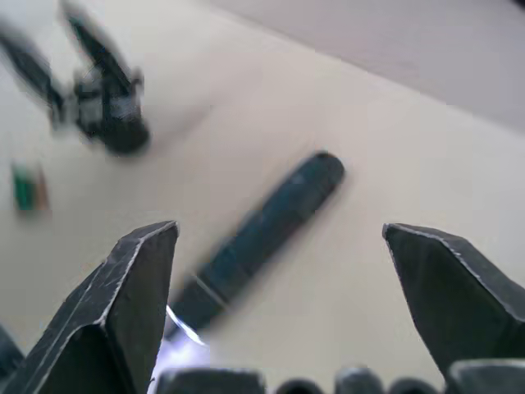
Question: Would the screwdriver go between two walls 1 cm apart?
Answer: no

Question: Estimate the physical length of the screwdriver from the picture. (in cm) Reply in plain English.
Answer: About 16.3 cm, I think.

Question: Looking at this photo, what's the depth of the screwdriver (cm)? Reply in plain English.
Answer: Roughly 23.4 cm.

